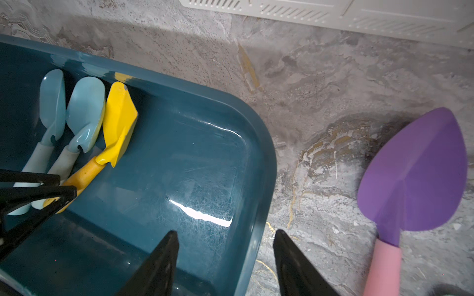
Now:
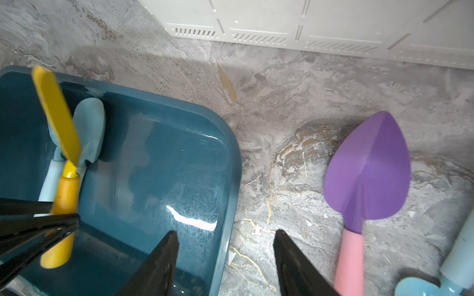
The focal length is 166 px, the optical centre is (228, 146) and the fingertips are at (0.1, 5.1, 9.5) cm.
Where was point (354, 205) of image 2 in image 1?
[392, 215]
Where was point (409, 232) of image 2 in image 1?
[451, 246]
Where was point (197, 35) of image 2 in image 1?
[216, 5]
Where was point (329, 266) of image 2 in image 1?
[355, 278]
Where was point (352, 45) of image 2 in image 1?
[413, 24]
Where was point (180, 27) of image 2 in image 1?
out of view
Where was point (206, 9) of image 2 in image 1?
out of view
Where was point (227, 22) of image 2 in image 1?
out of view
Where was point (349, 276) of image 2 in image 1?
[380, 290]
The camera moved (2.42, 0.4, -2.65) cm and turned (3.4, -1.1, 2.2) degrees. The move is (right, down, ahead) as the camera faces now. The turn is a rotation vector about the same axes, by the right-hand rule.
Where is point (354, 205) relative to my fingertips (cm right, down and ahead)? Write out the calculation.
Match in image 1: (392, 215)
Lens distortion: small
With the camera's turn undone = (392, 215) rotated by (-3.4, 1.1, -2.2) degrees = (406, 222)
Shift in x = 406 − 354 = 52 px
Pixels from centre = 406 − 228 = 178 px
Depth = (focal length × move right − pixels from centre × move ahead) ÷ shift = (166 × 2.42 − 178 × (-2.65)) ÷ 52 = (401.72 − (-471.7)) ÷ 52 = 873.42 ÷ 52 = 16.8 cm
Right of the camera ≈ 12.8 cm
Down from the camera ≈ 5.6 cm
From the fingertips = (right, down, depth) − fingertips = (12.8, 5.6, 16.8) − (0.1, 5.1, 9.5) = (12.7, 0.5, 7.3) cm
Between the fingers? no
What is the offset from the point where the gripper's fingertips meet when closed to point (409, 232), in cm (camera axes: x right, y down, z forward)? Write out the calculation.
Match in image 1: (451, 246)
Lens distortion: small
With the camera's turn undone = (451, 246) rotated by (-3.4, 1.1, -2.2) degrees = (473, 254)
Shift in x = 473 − 409 = 64 px
Pixels from centre = 473 − 228 = 245 px
Depth = (focal length × move right − pixels from centre × move ahead) ÷ shift = (166 × 2.42 − 245 × (-2.65)) ÷ 64 = (401.72 − (-649.25)) ÷ 64 = 1050.97 ÷ 64 = 16.4 cm
Right of the camera ≈ 18.0 cm
Down from the camera ≈ 8.0 cm
From the fingertips = (right, down, depth) − fingertips = (18.0, 8.0, 16.4) − (0.1, 5.1, 9.5) = (17.9, 2.9, 6.9) cm
Between the fingers? no
